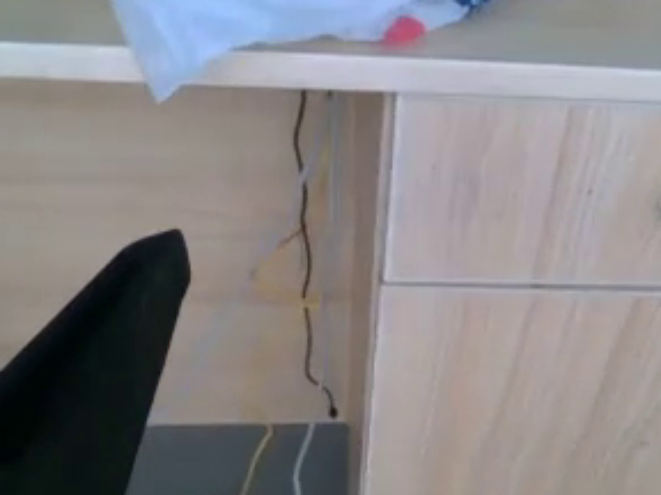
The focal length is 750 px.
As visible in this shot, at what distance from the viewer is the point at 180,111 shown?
856 millimetres

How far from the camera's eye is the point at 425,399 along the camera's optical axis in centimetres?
49.6

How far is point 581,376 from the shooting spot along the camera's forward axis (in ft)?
1.567

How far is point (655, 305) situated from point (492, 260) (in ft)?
0.366

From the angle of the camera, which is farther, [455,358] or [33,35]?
[455,358]

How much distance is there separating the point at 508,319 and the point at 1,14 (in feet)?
1.008

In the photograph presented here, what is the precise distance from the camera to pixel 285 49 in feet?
1.108

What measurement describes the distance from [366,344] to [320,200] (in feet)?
1.435

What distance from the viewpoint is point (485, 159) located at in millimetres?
372

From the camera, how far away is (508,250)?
0.409m

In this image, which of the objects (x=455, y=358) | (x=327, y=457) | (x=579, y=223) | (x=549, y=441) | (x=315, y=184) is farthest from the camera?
(x=327, y=457)

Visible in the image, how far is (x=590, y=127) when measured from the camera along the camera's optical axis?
35.9 cm

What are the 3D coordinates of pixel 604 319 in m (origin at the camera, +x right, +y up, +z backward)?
(0.170, -0.045, -0.442)

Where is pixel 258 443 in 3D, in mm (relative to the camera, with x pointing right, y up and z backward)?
(-105, -303, -1165)

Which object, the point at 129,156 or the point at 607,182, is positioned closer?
the point at 607,182

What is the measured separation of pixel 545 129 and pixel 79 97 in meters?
0.619

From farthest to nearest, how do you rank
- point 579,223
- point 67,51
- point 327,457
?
point 327,457
point 579,223
point 67,51

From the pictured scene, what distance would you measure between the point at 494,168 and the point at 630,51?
0.086 metres

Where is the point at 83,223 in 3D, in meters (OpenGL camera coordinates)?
(-0.293, 0.027, -0.960)

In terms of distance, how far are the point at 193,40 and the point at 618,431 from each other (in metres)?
0.399

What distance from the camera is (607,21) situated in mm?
377

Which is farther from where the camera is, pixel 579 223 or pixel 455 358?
pixel 455 358

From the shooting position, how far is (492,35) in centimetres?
36.0
